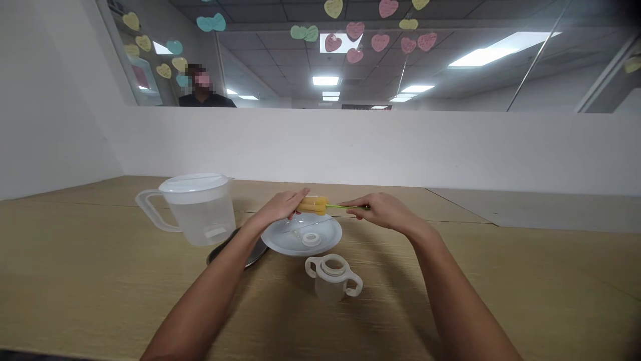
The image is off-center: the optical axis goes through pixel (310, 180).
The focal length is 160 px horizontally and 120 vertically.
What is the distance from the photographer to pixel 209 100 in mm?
1369

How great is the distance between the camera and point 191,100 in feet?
4.512

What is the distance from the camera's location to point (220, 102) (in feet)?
4.663

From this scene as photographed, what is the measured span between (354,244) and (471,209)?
25.04 inches

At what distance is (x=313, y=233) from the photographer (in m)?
0.423

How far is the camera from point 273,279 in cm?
31.8

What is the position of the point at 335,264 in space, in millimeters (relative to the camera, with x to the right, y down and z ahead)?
(41, 181, 258)

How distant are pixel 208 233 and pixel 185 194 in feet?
0.580

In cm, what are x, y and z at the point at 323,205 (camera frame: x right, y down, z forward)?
(2.6, 6.4, 30.5)

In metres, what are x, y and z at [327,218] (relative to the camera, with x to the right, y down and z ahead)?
(0.049, 0.144, 0.450)

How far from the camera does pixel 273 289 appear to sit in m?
0.298

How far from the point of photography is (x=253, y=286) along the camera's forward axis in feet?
1.002

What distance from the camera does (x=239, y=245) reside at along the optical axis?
23.9 cm

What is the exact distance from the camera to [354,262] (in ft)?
1.194
